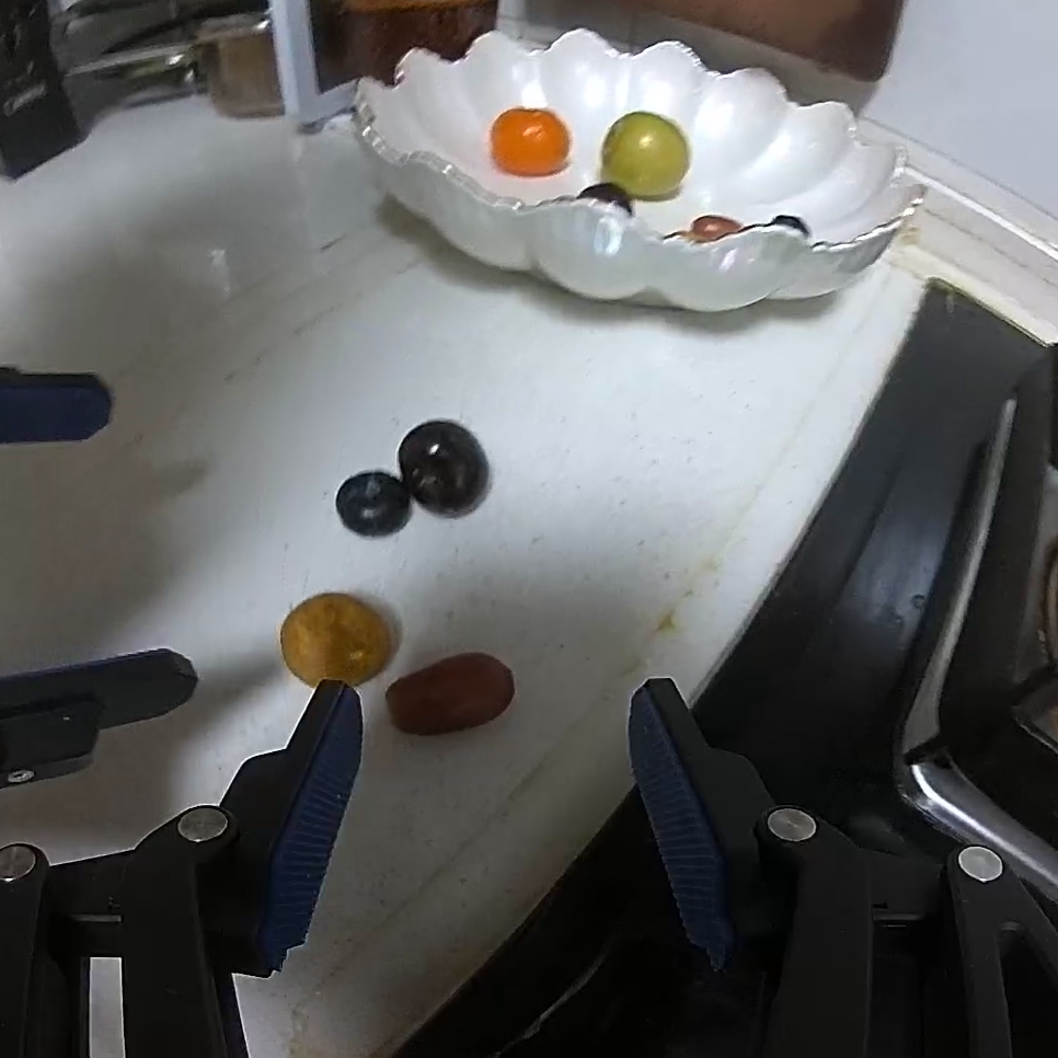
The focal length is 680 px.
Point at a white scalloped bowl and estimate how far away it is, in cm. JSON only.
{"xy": [768, 157], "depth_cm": 35.3}
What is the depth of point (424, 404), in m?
0.243
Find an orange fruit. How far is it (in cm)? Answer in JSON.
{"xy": [530, 141], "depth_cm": 32.7}
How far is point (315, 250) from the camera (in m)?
0.313
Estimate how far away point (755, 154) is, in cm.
35.8
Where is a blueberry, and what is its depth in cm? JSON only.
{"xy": [372, 503], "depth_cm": 19.9}
